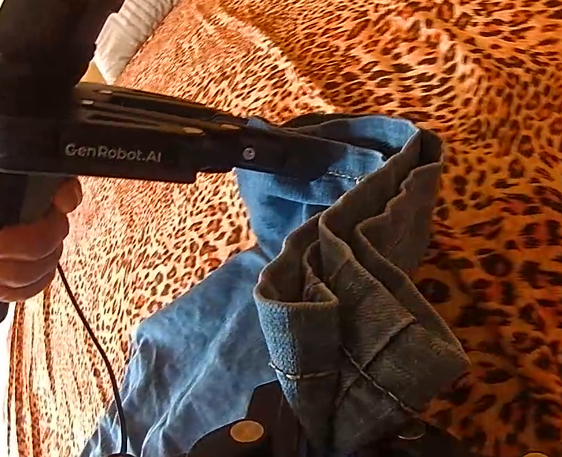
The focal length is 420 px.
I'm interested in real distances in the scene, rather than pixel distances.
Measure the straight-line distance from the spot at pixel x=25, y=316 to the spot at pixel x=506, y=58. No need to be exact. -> 96 centimeters.
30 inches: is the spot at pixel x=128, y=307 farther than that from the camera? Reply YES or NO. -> NO.
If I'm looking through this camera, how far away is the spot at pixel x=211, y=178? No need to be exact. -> 43 centimeters.
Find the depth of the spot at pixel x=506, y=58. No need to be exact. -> 23 centimeters.
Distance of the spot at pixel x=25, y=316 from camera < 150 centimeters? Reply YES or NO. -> YES.
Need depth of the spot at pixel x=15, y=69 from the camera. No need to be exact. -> 11 centimeters.
